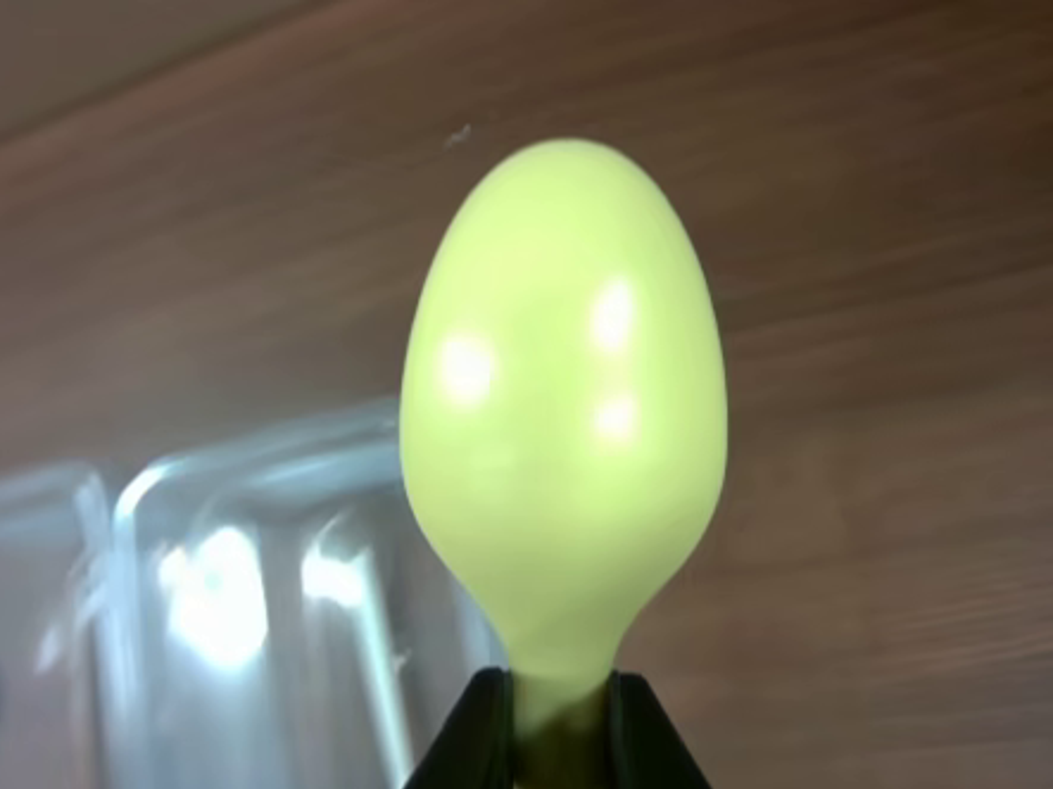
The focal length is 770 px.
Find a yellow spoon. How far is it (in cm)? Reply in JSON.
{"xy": [562, 379], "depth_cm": 8.7}
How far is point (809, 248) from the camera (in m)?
0.322
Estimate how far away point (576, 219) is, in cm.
9.1
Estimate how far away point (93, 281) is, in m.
0.419
